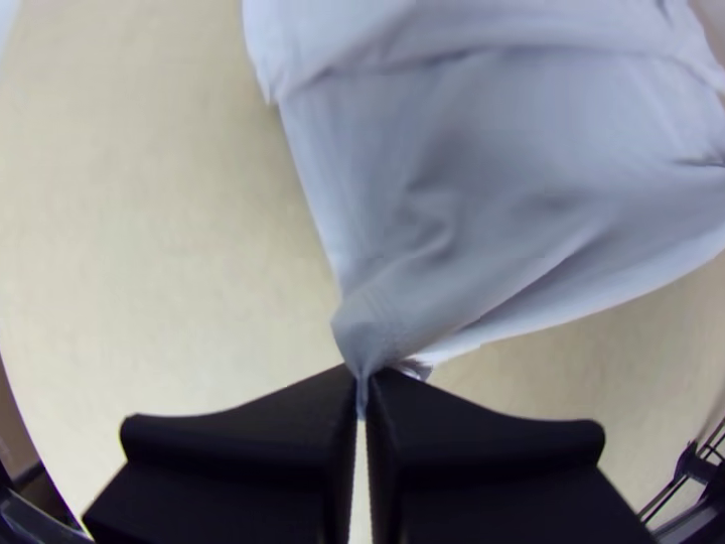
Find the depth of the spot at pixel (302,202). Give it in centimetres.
The spot at pixel (302,202) sits about 18.0 centimetres away.
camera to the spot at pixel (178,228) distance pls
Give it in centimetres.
That's 17.1 centimetres.
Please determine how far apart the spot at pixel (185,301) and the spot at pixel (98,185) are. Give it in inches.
About 3.8 inches apart.
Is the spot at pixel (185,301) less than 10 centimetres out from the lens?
No.
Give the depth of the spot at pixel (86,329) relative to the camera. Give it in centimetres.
Maybe 16.1 centimetres.
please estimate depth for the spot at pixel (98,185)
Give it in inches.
6.4 inches.
